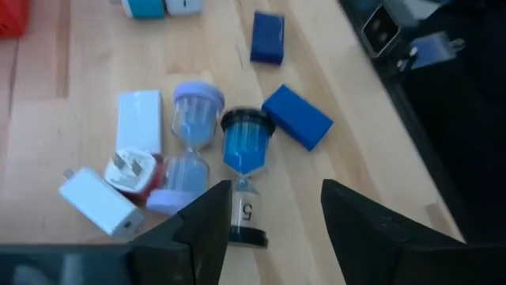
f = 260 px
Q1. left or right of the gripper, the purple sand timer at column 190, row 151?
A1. Left.

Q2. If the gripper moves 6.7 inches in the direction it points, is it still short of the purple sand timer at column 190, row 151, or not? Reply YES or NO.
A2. NO.

